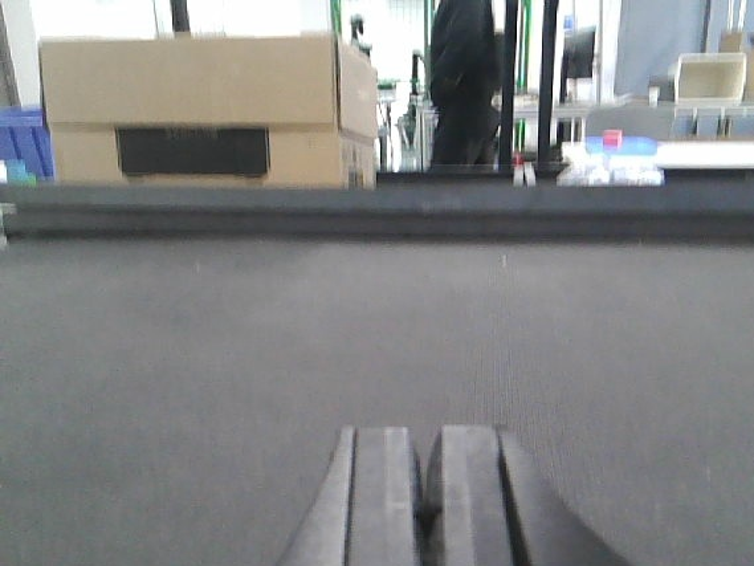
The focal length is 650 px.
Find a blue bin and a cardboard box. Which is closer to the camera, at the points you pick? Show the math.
Blue bin: pixel (24, 139), depth: about 162.4 cm
Cardboard box: pixel (248, 112), depth: about 97.5 cm
Comparison: 97.5 < 162.4
Closer: cardboard box
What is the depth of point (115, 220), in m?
1.03
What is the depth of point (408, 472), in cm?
10.0
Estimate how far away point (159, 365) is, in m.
0.57
